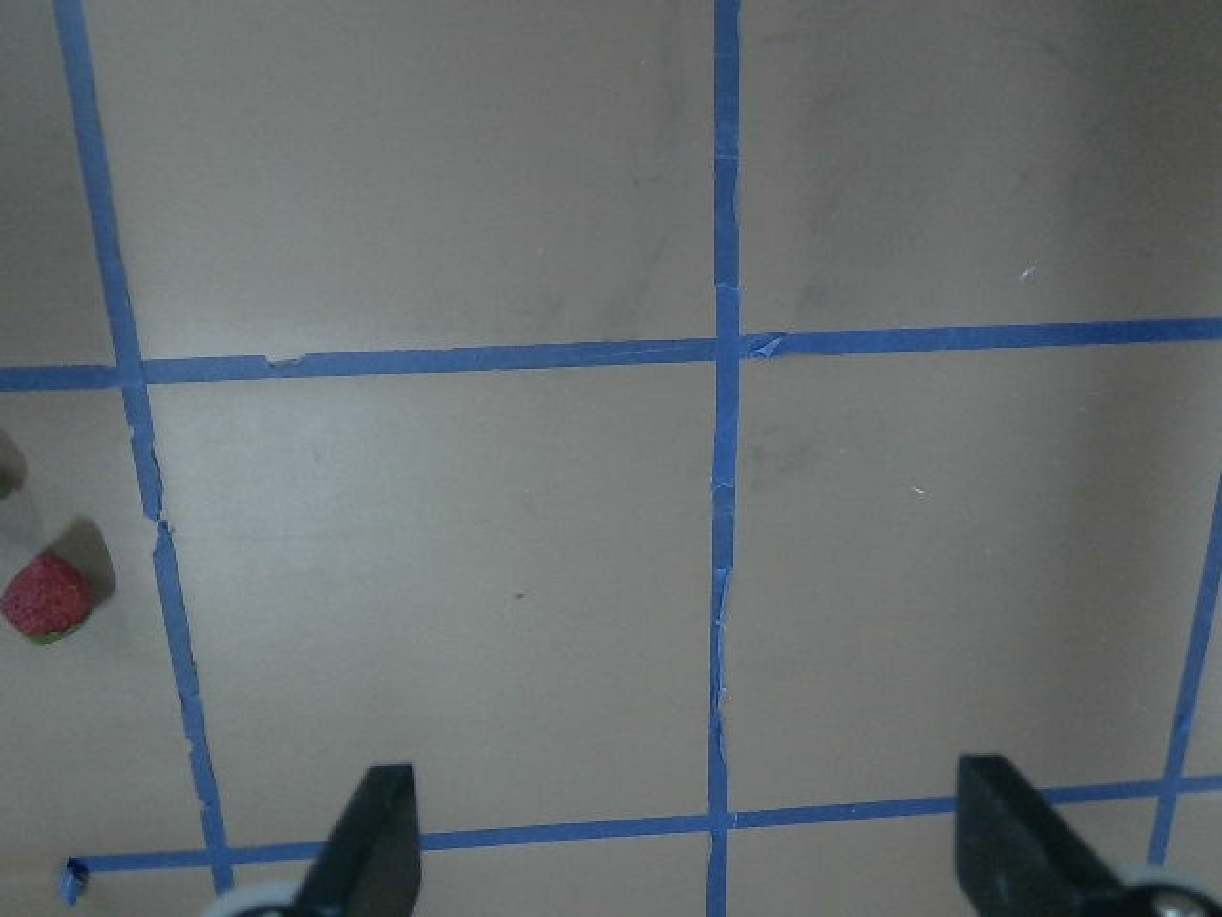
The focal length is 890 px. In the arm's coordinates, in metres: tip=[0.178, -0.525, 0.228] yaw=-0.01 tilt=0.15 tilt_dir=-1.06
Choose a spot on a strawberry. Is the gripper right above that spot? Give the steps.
Strawberry: at (44, 602)
Spot straight below the gripper: (606, 476)
Error right in the image ≈ -0.227 m
Error up in the image ≈ -0.034 m
Image right, in the arm's axes = (cos(yaw), sin(yaw)) = (cos(-0.01), sin(-0.01)) = (1.000, -0.010)
Image up, in the arm's axes = (-sin(yaw), cos(yaw)) = (0.010, 1.000)
Move = error right × image right + error up × image up = -0.227 × (1.000, -0.010) + (-0.034) × (0.010, 1.000) = (-0.227, -0.032) m
Goal = tip + move = (0.178, -0.525) + (-0.227, -0.032) = (-0.049, -0.557) m
Distance to move = √((-0.227)² + (-0.032)²) = 0.229 m
Lined up (within 0.02 m)? 0.229 ≥ 0.02, so no
